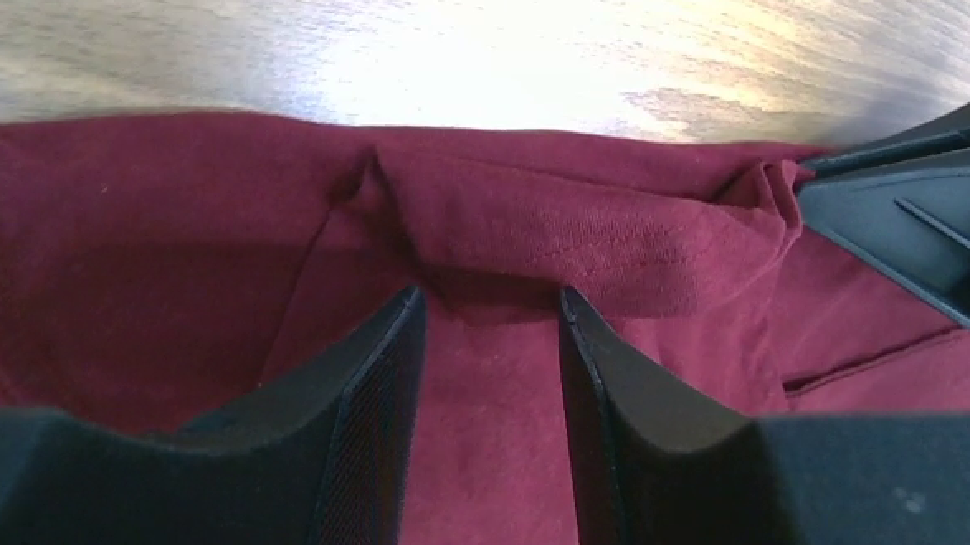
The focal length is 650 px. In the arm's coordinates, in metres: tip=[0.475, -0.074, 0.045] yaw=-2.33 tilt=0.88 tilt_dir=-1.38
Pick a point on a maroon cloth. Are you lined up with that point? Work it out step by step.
Maroon cloth: at (174, 258)
Where the gripper would land if lowered straight down: (468, 289)
Gap right in the image: about -0.061 m
Gap up in the image: about 0.015 m
Image right, in the arm's axes = (cos(yaw), sin(yaw)) = (cos(-2.33), sin(-2.33)) = (-0.688, -0.725)
Image up, in the arm's axes = (-sin(yaw), cos(yaw)) = (0.725, -0.688)
Move = gap right * image right + gap up * image up = -0.061 * (-0.688, -0.725) + 0.015 * (0.725, -0.688) = (0.053, 0.034) m
Target = tip + move = (0.475, -0.074) + (0.053, 0.034) = (0.528, -0.040) m
Length of the move = sqrt(0.053^2 + 0.034^2) = 0.063 m
Lined up (within 0.02 m)? 0.063 >= 0.02, so no
